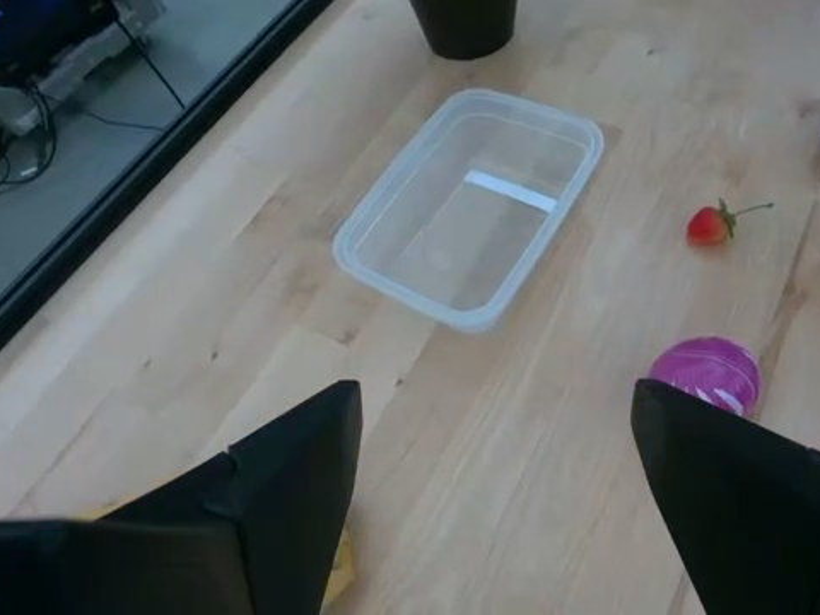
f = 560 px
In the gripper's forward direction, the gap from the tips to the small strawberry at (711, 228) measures 26cm.
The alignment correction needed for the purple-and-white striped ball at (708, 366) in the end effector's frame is 12cm right and 7cm down.
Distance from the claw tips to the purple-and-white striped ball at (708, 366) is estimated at 21cm.
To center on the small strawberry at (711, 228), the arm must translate right.
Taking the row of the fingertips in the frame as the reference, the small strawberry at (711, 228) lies above it.
